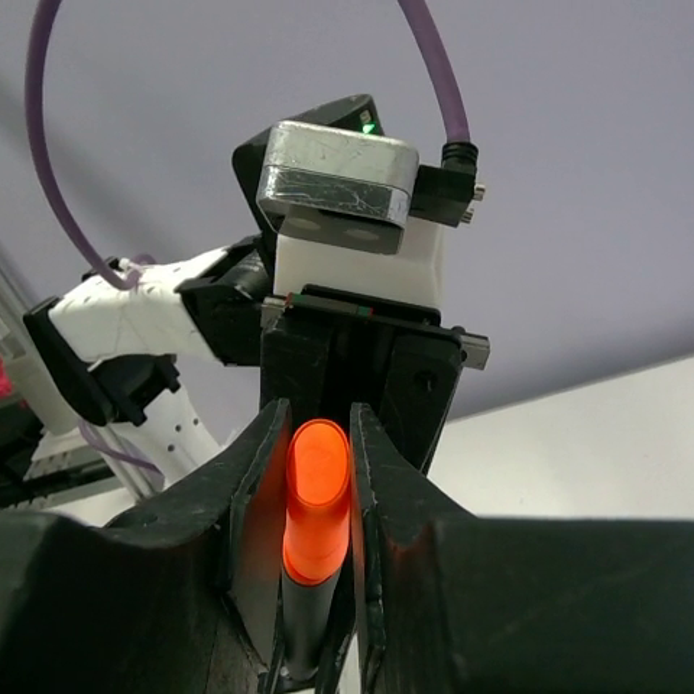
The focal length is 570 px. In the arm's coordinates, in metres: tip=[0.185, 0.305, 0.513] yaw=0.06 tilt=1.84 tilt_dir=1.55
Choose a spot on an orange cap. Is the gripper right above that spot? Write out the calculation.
Orange cap: pixel (315, 548)
Going straight down, the gripper lands: below the image
Offset right in the image ≈ -0.005 m
Offset up in the image ≈ -0.029 m, ignoring height (the point only appears above the landing spot because of the viewpoint)
Image right, in the arm's axes = (cos(yaw), sin(yaw)) = (cos(0.06), sin(0.06)) = (0.998, 0.060)
Image up, in the arm's axes = (-sin(yaw), cos(yaw)) = (-0.060, 0.998)
Move = offset right · image right + offset up · image up = -0.005 · (0.998, 0.060) + (-0.029) · (-0.060, 0.998) = (-0.003, -0.029) m
Target = tip + move = (0.185, 0.305) + (-0.003, -0.029) = (0.182, 0.276) m
Length of the move = √((-0.003)² + (-0.029)²) = 0.029 m
Lined up (within 0.02 m)? 0.029 ≥ 0.02, so no
